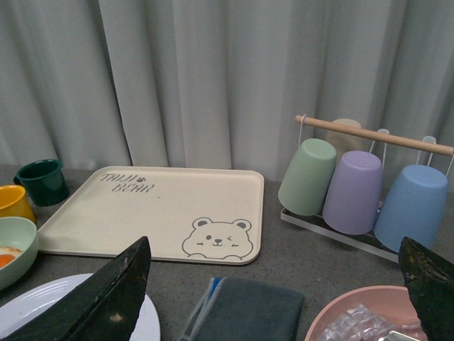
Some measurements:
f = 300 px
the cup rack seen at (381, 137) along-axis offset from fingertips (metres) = 0.37
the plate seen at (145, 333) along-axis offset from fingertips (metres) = 0.14
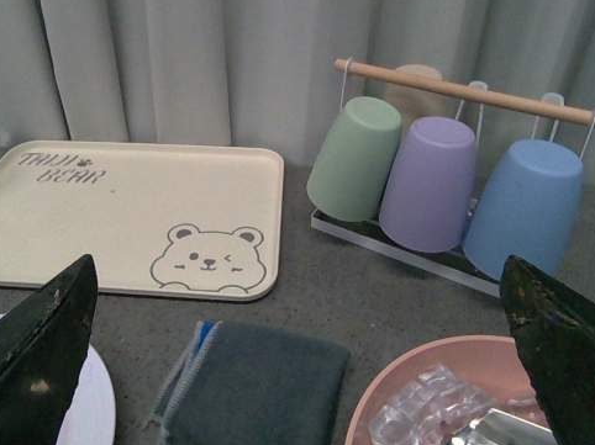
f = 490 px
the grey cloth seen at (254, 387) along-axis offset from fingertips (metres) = 0.15
